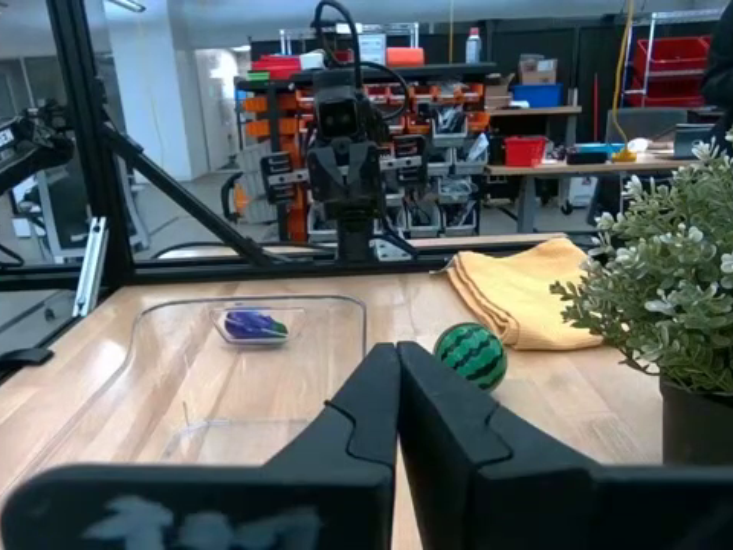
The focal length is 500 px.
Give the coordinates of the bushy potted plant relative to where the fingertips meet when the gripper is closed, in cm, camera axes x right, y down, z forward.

(16.0, -0.9, 12.6)

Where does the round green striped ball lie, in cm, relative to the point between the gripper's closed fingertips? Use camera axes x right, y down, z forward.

(9.1, 4.2, 29.4)

